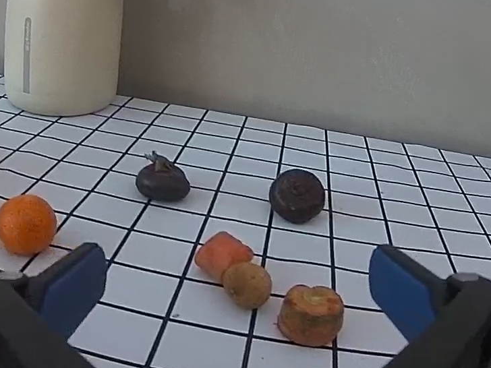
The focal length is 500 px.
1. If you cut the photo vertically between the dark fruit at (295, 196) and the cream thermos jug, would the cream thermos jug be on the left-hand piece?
Yes
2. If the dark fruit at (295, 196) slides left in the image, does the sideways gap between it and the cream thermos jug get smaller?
Yes
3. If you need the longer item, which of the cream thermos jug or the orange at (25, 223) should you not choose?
The orange
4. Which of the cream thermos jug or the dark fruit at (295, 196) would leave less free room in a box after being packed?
The cream thermos jug
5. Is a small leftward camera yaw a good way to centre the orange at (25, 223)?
Yes
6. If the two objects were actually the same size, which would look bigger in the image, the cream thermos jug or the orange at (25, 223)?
The orange
